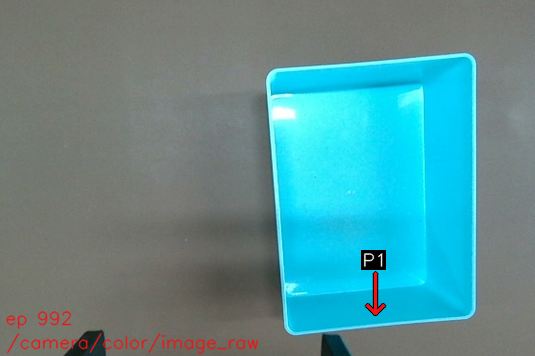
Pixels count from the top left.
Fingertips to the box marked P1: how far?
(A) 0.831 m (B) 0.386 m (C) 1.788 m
(B) 0.386 m
